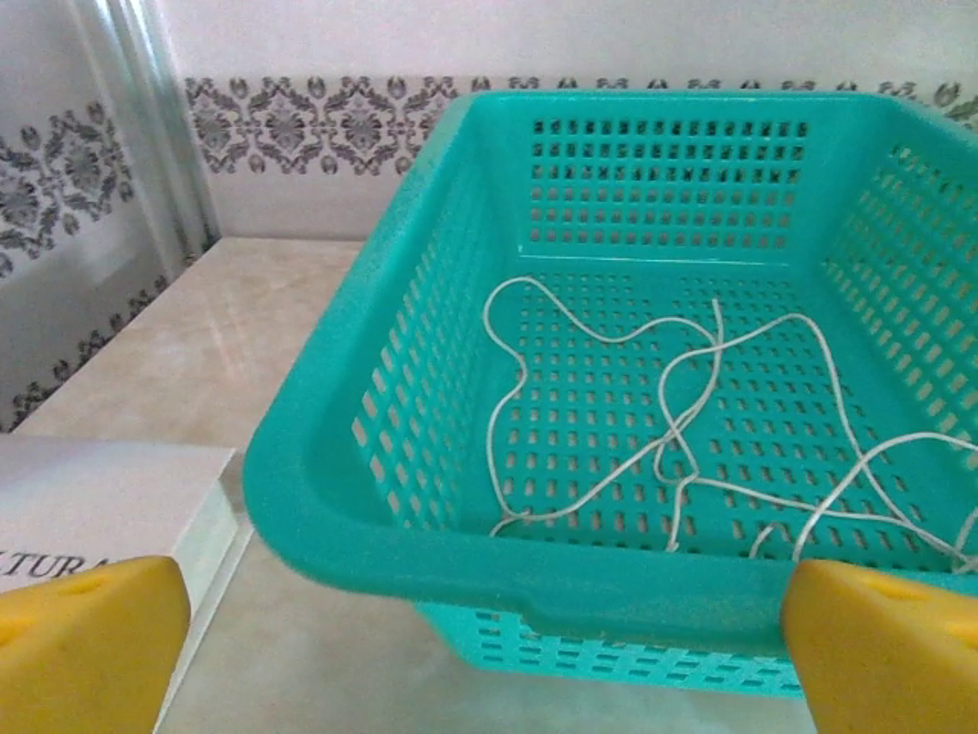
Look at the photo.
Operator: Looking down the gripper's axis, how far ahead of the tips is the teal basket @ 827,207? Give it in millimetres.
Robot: Roughly 278 millimetres.
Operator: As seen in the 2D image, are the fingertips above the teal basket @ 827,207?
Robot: No.
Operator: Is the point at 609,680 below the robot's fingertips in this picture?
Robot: Yes.
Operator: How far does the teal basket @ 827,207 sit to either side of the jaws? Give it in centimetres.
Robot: 19.5 centimetres right.
